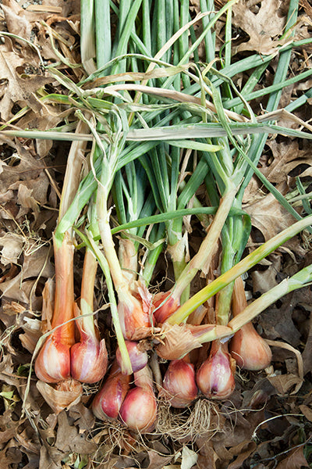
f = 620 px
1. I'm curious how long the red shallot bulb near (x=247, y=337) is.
approximately 87 mm
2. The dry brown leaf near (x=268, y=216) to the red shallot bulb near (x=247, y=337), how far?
approximately 121 mm
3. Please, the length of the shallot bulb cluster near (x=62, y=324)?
approximately 132 mm
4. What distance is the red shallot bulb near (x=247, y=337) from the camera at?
approximately 585 mm
